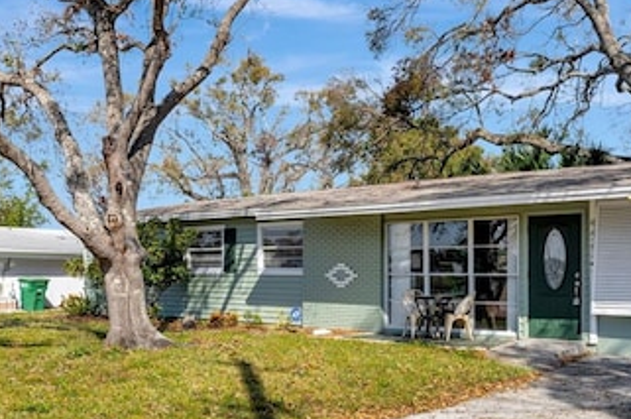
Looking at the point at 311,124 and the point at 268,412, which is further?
the point at 311,124

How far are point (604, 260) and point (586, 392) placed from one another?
321 centimetres

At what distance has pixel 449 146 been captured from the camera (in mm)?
24330

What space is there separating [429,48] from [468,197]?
10209mm

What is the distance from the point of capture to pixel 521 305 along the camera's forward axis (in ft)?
39.7

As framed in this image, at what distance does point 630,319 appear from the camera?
10781 millimetres

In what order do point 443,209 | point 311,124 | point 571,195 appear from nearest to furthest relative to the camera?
point 571,195 → point 443,209 → point 311,124

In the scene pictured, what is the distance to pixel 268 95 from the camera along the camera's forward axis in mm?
36038

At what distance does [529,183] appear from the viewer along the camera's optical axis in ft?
41.4

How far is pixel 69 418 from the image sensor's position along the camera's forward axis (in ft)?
22.2

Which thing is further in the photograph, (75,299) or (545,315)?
(75,299)

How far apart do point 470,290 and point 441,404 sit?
4992mm

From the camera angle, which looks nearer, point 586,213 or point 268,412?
point 268,412

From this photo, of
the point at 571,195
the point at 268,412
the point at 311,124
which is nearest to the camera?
the point at 268,412

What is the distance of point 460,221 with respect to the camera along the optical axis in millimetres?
12835

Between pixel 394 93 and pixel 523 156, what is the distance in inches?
171

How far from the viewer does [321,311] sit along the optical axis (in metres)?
14.9

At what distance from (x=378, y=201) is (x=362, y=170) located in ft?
55.0

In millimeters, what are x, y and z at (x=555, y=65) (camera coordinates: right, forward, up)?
(7128, 22455, 4234)

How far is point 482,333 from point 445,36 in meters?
11.1

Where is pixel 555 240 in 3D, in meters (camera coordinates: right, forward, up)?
(3.79, 11.76, -0.50)

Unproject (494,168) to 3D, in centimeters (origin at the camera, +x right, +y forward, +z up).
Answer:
(643, 2705, 146)

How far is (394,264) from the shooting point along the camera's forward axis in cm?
1394
